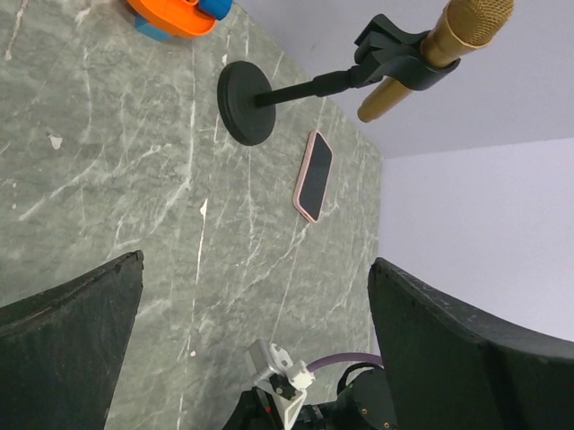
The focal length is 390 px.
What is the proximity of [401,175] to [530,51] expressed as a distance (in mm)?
449

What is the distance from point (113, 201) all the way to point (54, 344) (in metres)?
0.28

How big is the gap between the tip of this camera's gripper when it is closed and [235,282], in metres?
0.35

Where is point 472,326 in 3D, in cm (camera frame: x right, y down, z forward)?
(4.0, 2.4, 8.4)

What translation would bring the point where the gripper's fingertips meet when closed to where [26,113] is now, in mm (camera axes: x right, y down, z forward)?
(-187, -96, 137)

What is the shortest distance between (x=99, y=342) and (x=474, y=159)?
0.96 metres

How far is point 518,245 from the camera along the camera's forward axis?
32.77 inches

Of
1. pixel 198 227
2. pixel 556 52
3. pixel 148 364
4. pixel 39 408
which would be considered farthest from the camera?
pixel 556 52

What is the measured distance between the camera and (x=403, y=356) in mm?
111

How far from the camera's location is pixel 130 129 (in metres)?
0.36

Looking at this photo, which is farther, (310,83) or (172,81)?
(310,83)

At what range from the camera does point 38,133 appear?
29.3cm

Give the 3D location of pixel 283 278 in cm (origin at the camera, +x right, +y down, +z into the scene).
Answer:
(-0.5, 9.6, 58.6)

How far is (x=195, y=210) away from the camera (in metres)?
0.43

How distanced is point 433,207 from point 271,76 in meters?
0.56

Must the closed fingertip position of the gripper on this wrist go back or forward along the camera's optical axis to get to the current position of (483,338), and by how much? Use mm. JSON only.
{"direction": "back", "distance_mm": 73}

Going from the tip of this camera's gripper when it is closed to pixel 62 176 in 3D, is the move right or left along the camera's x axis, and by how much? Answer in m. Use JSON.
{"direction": "left", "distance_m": 0.171}

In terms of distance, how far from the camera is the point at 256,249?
52.9 centimetres

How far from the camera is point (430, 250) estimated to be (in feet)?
3.02

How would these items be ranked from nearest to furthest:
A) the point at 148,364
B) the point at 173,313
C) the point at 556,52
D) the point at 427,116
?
1. the point at 148,364
2. the point at 173,313
3. the point at 556,52
4. the point at 427,116

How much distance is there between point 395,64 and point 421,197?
0.64 metres

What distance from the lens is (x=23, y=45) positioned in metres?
0.29

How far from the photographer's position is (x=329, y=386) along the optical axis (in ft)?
2.31

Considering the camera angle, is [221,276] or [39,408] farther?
[221,276]

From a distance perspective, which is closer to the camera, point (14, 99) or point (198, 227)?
point (14, 99)

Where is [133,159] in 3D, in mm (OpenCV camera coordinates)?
(-148, -54, 366)

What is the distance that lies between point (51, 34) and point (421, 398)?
36.0 centimetres
